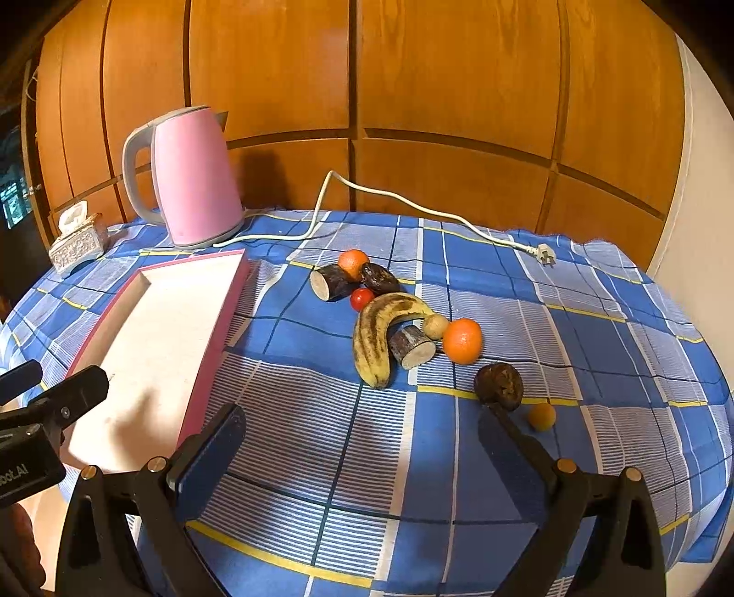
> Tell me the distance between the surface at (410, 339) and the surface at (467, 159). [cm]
39.9 cm
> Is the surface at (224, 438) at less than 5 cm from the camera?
No
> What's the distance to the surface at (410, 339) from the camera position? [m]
0.230 m
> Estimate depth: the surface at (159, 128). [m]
0.273 m
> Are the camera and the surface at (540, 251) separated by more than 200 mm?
Yes
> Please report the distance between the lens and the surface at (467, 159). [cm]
42.9 cm
